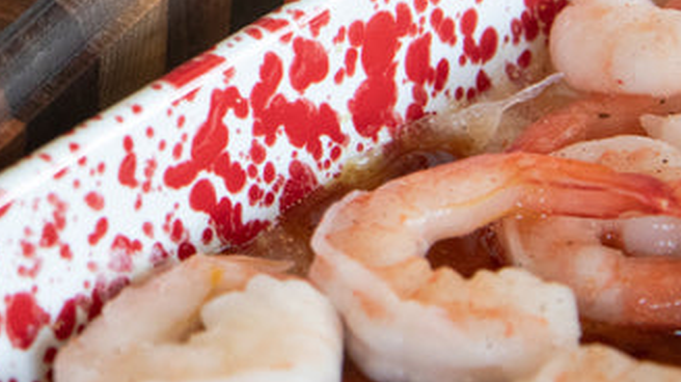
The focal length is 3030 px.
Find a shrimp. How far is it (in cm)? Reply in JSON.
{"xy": [445, 302], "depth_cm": 46.7}
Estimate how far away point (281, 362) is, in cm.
45.5
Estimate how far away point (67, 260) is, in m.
0.475
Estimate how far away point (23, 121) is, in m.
0.510
